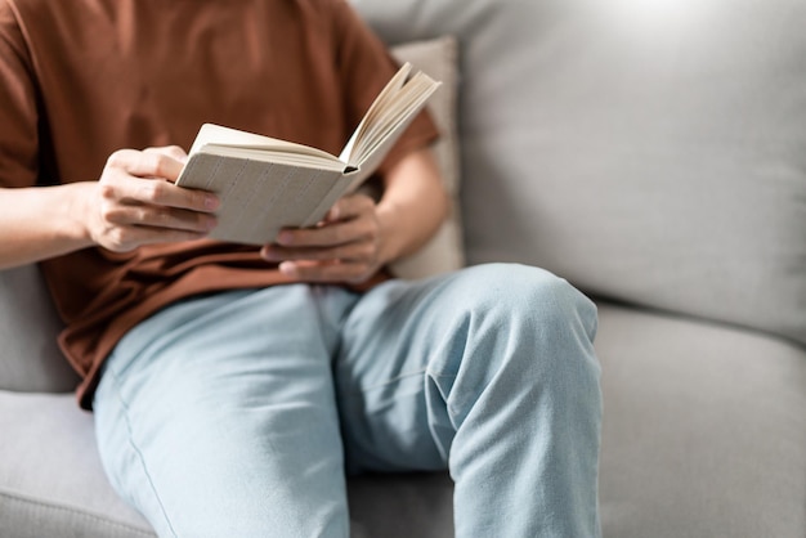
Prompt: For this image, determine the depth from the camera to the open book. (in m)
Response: approx. 1.094 m

